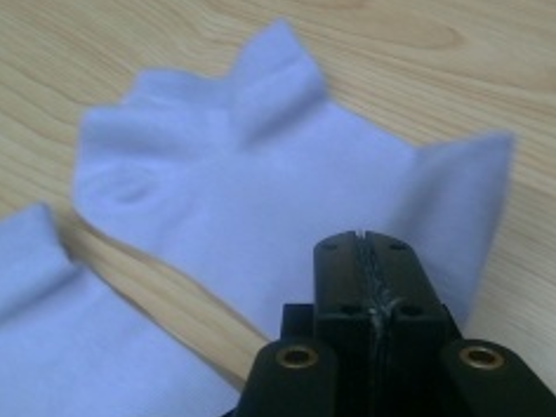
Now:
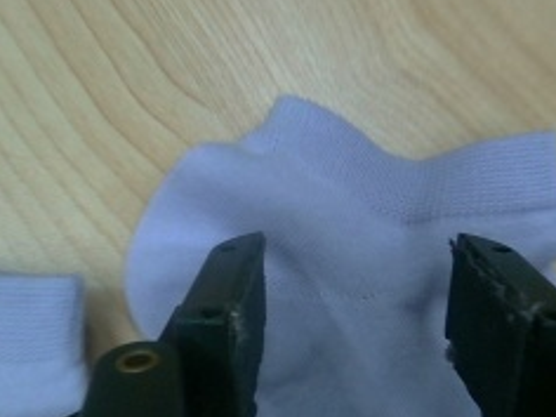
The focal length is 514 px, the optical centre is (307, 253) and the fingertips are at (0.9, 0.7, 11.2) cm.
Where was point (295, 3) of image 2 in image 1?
[135, 32]
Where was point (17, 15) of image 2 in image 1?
out of view
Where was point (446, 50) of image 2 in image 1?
[236, 18]
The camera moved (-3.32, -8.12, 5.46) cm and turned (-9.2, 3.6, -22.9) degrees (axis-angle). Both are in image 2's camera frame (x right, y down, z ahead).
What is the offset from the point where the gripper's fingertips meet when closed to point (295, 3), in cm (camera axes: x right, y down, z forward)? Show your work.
In image 1: (135, 32)
Lens distortion: small
Corrected for the turn = (135, 32) rotated by (9.2, -3.6, 22.9) degrees = (210, -142)
Parallax in y = -142 - 3 = -145 px
Pixels from centre = -142 - 253 = -395 px
Depth = (focal length × move down - pixels from centre × move ahead) / parallax = (514 × (-8.12) - (-395) × 5.46) / (-145) = (-4173.68 - (-2156.7)) / (-145) = -2016.98 / (-145) = 13.9 cm
Right of the camera = (x - centre x) × depth / focal length = (295 - 307) × 13.9 / 514 = -0.3 cm
Down from the camera = (y - centre y) × depth / focal length = (3 - 253) × 13.9 / 514 = -6.8 cm
From the fingertips = (right, down, depth) - fingertips = (-0.3, -6.8, 13.9) - (0.9, 0.7, 11.2) = (-1.2, -7.5, 2.7) cm
If I closed now, would that point be between the fingertips? no
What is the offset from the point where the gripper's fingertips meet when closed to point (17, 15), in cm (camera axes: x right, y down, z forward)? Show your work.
In image 1: out of view, so can't triangulate
Estimated depth ≈ 13.0 cm
Right of the camera = (x - centre x) × depth / focal length = (17 - 307) × 13.0 / 514 = -7.3 cm
Down from the camera = (y - centre y) × depth / focal length = (15 - 253) × 13.0 / 514 = -6.0 cm
From the fingertips = (right, down, depth) - fingertips = (-7.3, -6.0, 13.0) - (0.9, 0.7, 11.2) = (-8.2, -6.7, 1.8) cm
If I closed now, would that point be between the fingertips? no
